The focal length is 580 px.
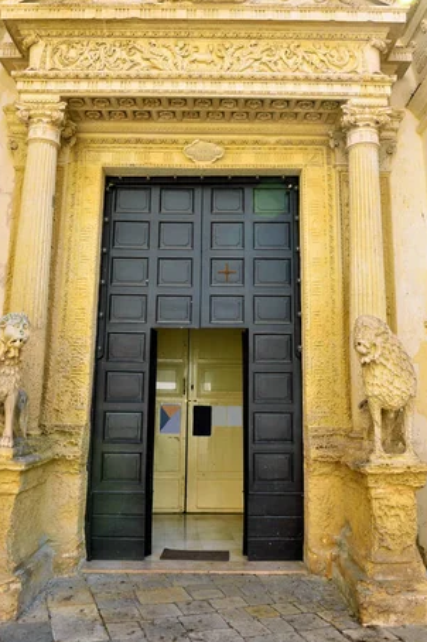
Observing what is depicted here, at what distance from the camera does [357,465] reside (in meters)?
4.49

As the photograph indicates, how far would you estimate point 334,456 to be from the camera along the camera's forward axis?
5.31m

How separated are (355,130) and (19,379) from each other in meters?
3.58

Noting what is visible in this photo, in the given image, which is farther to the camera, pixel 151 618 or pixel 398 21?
pixel 398 21

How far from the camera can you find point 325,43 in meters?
5.25

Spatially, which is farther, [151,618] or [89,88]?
[89,88]

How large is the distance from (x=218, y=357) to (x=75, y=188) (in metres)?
3.45

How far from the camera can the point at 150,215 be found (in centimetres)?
599

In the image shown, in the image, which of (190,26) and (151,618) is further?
(190,26)

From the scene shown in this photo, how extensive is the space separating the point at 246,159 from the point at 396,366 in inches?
105

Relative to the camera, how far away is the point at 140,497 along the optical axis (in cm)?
559

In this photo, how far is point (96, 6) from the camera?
5148mm

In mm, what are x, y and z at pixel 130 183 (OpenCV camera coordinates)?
(-873, -1457, 6032)

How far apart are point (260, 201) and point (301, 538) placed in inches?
131

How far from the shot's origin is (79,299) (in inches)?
220

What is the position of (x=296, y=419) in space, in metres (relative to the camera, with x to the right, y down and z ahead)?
(0.80, 0.95, 5.69)

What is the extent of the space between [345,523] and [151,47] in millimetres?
4615

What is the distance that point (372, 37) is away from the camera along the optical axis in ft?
17.0

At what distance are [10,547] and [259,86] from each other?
4292 millimetres

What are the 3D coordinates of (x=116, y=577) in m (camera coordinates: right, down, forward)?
(-0.81, 2.14, 5.00)

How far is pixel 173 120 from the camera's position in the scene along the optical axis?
5675 mm
